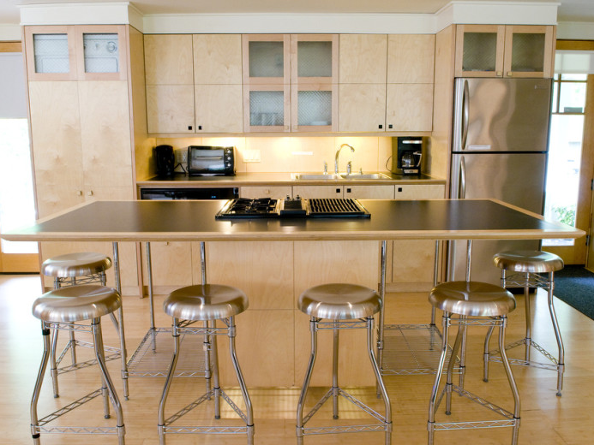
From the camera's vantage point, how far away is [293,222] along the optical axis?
259 centimetres

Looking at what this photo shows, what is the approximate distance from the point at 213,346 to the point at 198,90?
2.82 metres

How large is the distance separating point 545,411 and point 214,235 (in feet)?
6.41

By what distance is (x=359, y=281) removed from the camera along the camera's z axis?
2.85 m

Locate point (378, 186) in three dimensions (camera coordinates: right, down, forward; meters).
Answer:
(0.70, -0.30, 4.68)

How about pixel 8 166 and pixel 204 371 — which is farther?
pixel 8 166

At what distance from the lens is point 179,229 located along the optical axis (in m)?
2.43

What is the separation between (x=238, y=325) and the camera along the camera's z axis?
2887 mm

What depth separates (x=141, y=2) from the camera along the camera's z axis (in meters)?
4.33

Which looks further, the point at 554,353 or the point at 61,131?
the point at 61,131

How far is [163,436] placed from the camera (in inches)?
96.5

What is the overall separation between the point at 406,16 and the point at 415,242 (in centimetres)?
196

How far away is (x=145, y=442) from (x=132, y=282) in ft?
7.55

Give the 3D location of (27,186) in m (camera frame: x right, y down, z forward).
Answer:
(-2.65, -0.35, 5.42)

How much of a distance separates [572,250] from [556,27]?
7.37 ft

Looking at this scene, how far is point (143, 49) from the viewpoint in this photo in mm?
4748

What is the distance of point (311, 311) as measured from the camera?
89.3 inches

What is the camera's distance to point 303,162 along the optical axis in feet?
17.6

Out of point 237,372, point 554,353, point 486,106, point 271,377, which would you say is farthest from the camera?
point 486,106

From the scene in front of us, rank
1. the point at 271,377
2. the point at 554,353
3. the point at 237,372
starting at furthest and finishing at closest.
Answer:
the point at 554,353 > the point at 271,377 > the point at 237,372

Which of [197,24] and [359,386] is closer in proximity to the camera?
[359,386]

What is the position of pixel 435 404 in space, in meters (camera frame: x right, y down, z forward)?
(0.62, 0.82, 2.46)

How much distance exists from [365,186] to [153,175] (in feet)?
6.44
